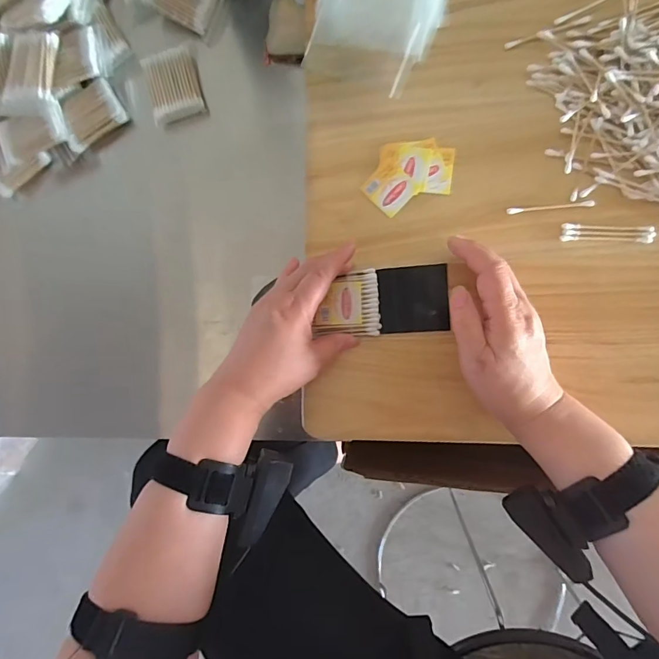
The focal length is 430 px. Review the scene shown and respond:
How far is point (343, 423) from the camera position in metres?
0.397

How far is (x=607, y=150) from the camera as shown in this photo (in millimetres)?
377

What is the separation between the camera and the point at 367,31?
1.346 feet

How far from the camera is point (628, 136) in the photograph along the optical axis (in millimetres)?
368

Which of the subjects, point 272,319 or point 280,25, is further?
point 280,25

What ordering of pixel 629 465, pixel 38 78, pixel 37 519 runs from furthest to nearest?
pixel 37 519 > pixel 38 78 > pixel 629 465

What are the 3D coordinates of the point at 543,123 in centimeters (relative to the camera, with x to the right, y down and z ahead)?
(19.2, -18.4, 38.6)

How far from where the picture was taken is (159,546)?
0.289m

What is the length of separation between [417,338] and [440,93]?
0.230m

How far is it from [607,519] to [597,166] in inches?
11.25

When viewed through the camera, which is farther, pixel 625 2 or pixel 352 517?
pixel 352 517

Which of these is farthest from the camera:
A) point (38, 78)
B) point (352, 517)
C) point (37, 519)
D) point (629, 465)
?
point (37, 519)

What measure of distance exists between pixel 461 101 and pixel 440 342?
0.734 feet

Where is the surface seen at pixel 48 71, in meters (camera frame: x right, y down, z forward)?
(-0.305, -0.280, 0.468)

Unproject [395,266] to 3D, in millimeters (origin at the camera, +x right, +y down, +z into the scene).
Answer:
(61, -59, 400)

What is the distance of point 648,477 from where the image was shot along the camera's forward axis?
0.938 feet

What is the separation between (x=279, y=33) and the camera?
0.473m

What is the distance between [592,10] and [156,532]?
0.559 metres

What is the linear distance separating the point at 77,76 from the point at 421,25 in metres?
0.387

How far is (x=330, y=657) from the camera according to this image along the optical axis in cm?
49.7

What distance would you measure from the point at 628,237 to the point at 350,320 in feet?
0.819

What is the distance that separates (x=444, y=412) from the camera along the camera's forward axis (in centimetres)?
37.9

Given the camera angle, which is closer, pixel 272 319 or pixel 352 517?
pixel 272 319
